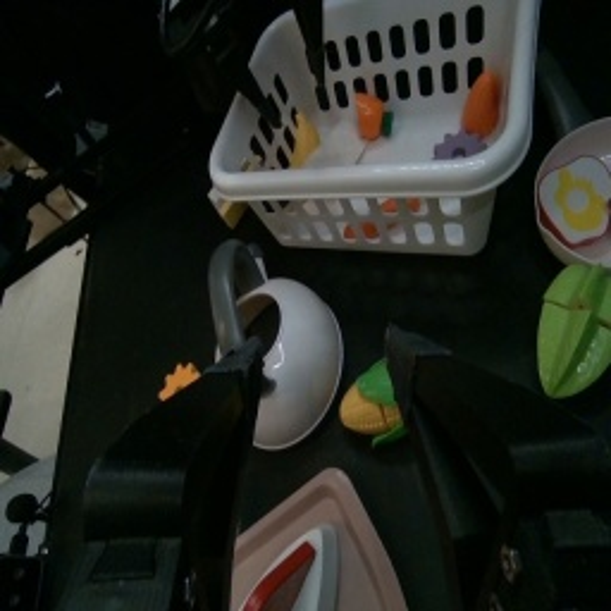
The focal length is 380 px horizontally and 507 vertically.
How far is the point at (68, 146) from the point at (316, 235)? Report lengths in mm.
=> It comes to 623 millimetres.
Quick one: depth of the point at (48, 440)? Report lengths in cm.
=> 147.4 centimetres or so.
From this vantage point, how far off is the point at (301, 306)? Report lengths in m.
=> The depth is 0.316 metres.
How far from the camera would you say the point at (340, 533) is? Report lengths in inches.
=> The depth is 11.2 inches.
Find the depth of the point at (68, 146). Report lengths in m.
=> Roughly 0.731 metres from the viewpoint.
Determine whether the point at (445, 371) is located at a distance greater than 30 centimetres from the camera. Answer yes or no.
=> no
